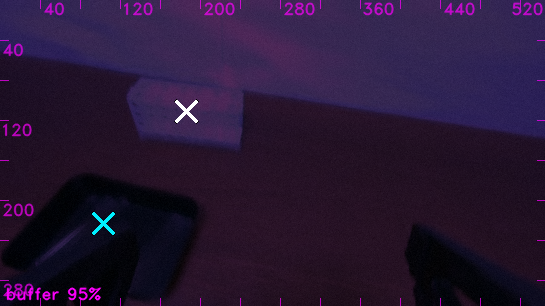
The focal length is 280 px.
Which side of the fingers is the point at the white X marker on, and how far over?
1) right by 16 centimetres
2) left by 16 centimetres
2
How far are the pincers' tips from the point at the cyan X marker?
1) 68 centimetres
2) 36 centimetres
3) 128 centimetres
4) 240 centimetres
2
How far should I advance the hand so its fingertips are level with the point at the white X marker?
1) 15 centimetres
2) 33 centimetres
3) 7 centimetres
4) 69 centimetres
2
